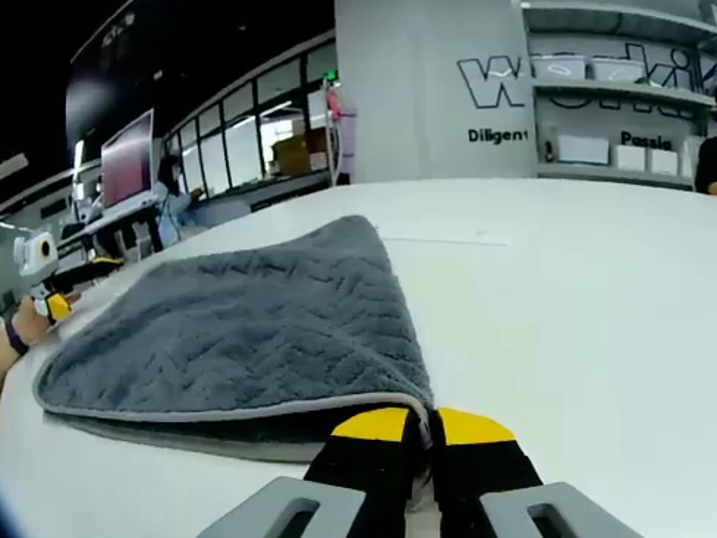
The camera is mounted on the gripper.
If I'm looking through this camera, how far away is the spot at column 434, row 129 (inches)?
93.7 inches
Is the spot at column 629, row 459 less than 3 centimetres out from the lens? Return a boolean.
false
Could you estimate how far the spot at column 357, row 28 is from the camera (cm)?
219.5 centimetres
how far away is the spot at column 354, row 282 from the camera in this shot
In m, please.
0.229 metres
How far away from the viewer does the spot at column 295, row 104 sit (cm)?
361.7 centimetres
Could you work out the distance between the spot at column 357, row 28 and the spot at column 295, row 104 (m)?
1.621 metres
